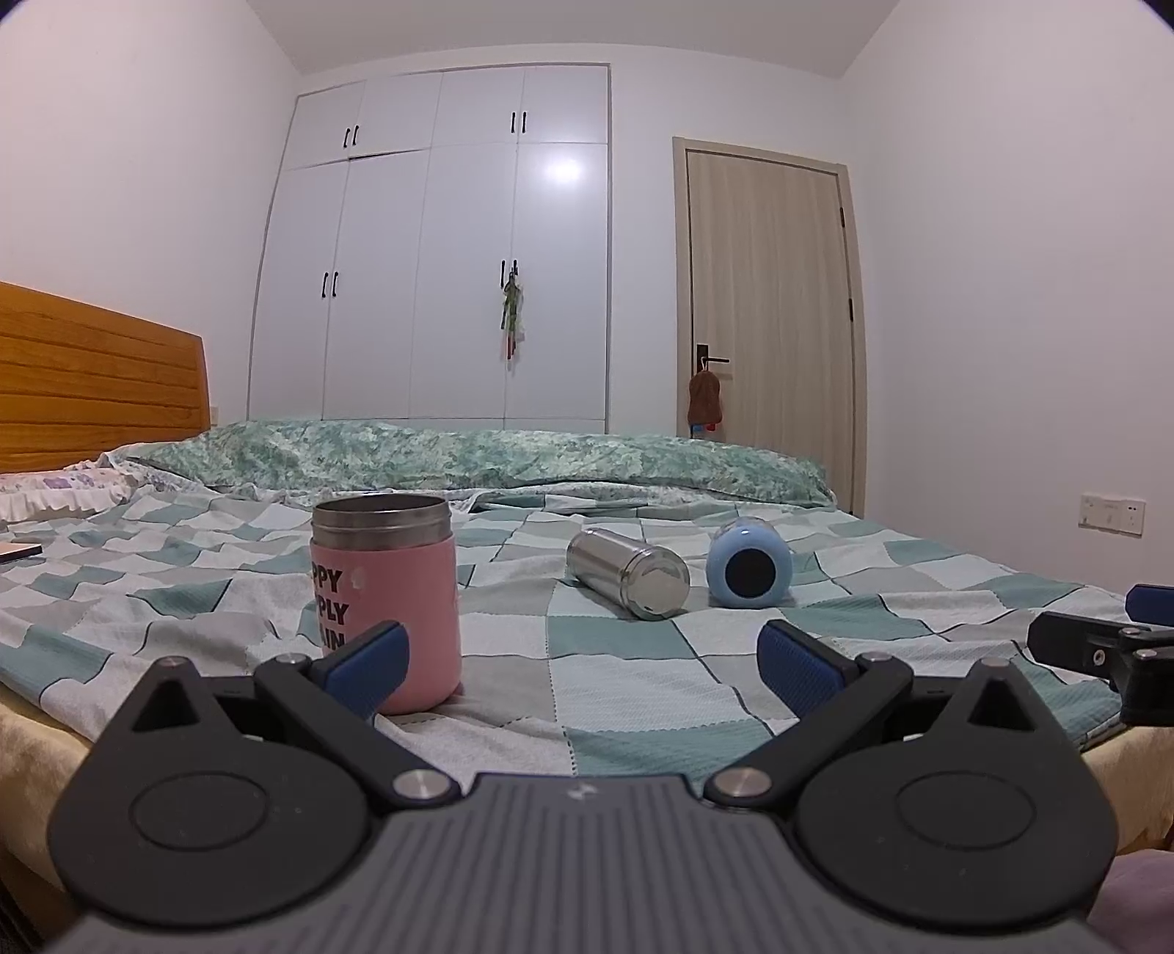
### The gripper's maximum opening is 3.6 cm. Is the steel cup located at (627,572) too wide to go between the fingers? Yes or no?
yes

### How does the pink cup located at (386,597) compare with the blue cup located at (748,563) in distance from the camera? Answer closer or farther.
closer

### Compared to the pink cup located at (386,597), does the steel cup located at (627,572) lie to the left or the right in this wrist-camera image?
right

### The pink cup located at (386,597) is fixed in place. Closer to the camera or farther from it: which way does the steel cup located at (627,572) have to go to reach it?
closer

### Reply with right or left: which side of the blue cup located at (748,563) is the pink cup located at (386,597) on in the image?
left

